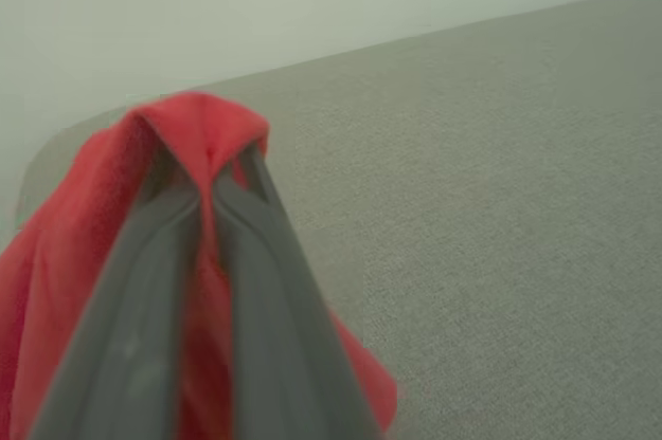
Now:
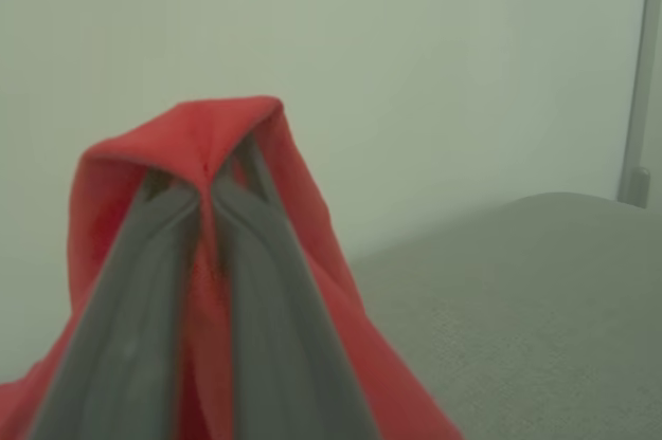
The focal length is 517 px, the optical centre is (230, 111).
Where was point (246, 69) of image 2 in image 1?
out of view
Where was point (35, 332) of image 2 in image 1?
[183, 73]
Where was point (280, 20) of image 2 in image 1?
out of view
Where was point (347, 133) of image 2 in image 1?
out of view
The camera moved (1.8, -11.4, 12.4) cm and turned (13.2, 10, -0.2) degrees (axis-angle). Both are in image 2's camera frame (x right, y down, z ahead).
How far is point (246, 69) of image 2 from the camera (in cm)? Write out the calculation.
Match in image 1: out of view, so can't triangulate
Depth ≈ 54.1 cm
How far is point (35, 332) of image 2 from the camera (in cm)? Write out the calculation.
Match in image 1: (183, 73)
Lens distortion: small
Corrected for the turn = (183, 73) rotated by (-13.2, -10, 0.2) degrees = (88, 194)
Parallax in y = 194 − 332 = -138 px
Pixels from centre = 194 − 111 = 83 px
Depth = (focal length × move down − pixels from centre × move ahead) ÷ parallax = (517 × (-11.4) − 83 × 12.4) ÷ (-138) = (-5893.8 − 1029.2) ÷ (-138) = -6923 ÷ (-138) = 50.2 cm
